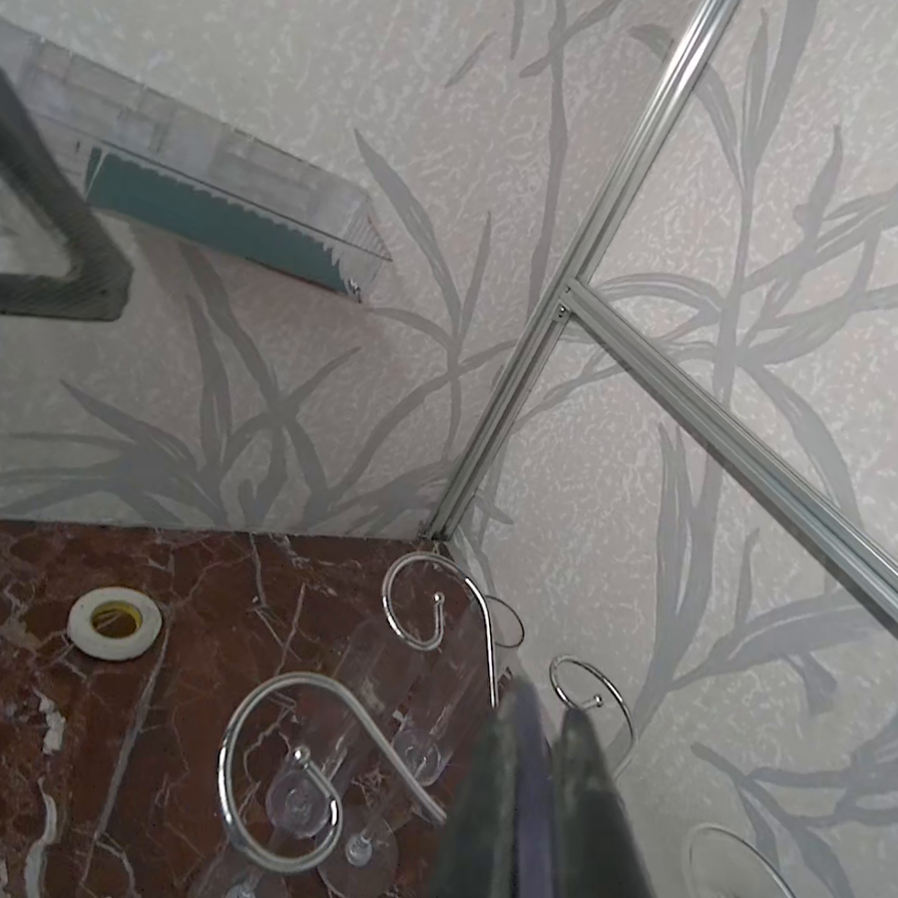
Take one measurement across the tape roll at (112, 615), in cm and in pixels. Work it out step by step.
True size ≈ 6.6 cm
Edge pixels: (115, 586), (115, 660)
Apparent size = 660 - 586 = 74 px
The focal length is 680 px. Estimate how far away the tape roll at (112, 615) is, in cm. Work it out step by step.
Depth = focal length × true size / apparent size = 680 × 6.6 / 74 = 60.6 cm
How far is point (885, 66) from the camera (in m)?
0.66
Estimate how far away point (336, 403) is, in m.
0.85
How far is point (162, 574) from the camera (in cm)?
68.6
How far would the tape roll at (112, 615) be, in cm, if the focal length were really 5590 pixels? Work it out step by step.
Depth = focal length × true size / apparent size = 5590 × 6.6 / 74 = 498.6 cm
